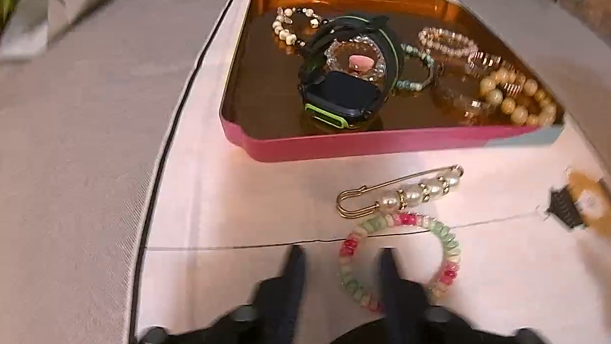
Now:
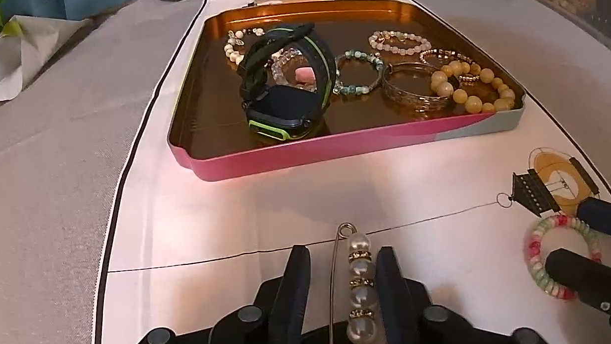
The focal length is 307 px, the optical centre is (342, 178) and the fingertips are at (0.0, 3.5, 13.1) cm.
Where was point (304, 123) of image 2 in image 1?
[364, 114]
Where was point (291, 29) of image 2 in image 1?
[366, 19]
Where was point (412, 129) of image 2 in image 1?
[464, 133]
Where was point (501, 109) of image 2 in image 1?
[543, 123]
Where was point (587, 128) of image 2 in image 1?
out of view
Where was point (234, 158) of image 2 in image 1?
[292, 142]
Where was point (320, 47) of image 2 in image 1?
[392, 41]
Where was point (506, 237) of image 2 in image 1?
[540, 247]
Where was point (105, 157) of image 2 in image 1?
[143, 125]
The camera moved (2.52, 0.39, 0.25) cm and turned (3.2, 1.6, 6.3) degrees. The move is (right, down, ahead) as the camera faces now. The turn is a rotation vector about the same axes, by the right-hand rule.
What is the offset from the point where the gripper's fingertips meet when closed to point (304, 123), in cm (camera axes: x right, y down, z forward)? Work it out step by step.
Same point in image 1: (364, 114)
Lens distortion: small
Without the rotation = (364, 114) rotated by (-3.2, -1.6, -6.3) degrees = (349, 130)
Disparity in x = 349 - 304 = 45 px
Pixels from centre = 349 - 342 = 7 px
Depth = (focal length * move right - pixels from centre * move ahead) / disparity = (307 * 2.52 - 7 * 0.25) / 45 = (773.64 - 1.75) / 45 = 771.89 / 45 = 17.2 cm
Right of the camera = (x - centre x) * depth / focal length = (304 - 342) * 17.2 / 307 = -2.1 cm
Down from the camera = (y - centre y) * depth / focal length = (123 - 178) * 17.2 / 307 = -3.1 cm
From the fingertips = (right, down, depth) - fingertips = (-2.1, -3.1, 17.2) - (0.0, 3.5, 13.1) = (-2.1, -6.6, 4.1) cm
If I closed now, would that point be between the fingertips? no
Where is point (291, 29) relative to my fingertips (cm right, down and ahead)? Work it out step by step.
Same point in image 1: (366, 19)
Lens distortion: too large to triangulate
Depth ≈ 14.5 cm
Right of the camera ≈ -2.6 cm
Down from the camera ≈ -7.8 cm
From the fingertips = (right, down, depth) - fingertips = (-2.6, -7.8, 14.5) - (0.0, 3.5, 13.1) = (-2.6, -11.3, 1.4) cm
If I closed now, would that point be between the fingertips? no
